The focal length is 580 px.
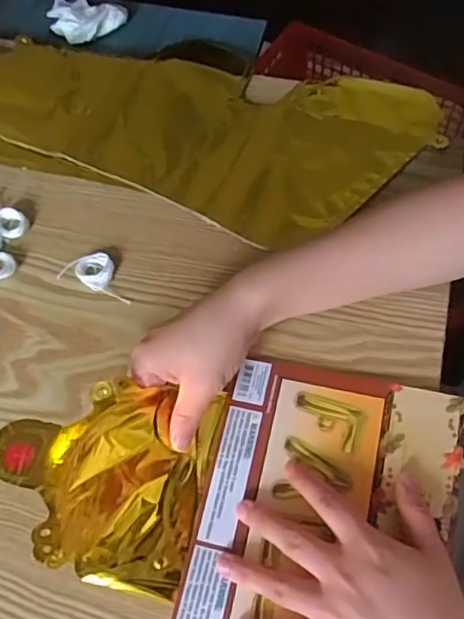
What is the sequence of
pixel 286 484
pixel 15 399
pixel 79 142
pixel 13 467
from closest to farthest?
pixel 13 467 < pixel 286 484 < pixel 15 399 < pixel 79 142

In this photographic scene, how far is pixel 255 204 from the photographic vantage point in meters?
0.494

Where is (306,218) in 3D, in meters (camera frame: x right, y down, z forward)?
(0.063, -0.077, 0.489)

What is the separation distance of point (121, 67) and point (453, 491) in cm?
47.2

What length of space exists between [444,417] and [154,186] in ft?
0.998

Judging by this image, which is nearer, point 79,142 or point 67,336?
point 67,336

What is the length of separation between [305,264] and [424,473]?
16.2 cm

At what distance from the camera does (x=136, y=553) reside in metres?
0.382

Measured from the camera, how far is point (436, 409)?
404mm

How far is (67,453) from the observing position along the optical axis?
0.363m

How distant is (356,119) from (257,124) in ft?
0.299

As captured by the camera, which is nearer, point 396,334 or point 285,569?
point 285,569

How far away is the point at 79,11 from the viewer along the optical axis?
1.999 ft

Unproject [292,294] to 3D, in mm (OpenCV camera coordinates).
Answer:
(40, -10, 377)

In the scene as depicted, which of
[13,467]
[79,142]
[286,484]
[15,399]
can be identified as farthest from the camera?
[79,142]

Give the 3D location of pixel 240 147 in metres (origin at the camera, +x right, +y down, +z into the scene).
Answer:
(0.008, -0.145, 0.518)

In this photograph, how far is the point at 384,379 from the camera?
1.375 feet

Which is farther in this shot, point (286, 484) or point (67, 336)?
point (67, 336)

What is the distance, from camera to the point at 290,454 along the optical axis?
1.329ft

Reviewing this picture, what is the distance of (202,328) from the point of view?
14.61 inches

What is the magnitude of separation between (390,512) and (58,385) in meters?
0.252

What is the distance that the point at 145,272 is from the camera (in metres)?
0.476

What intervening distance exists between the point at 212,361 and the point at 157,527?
118mm
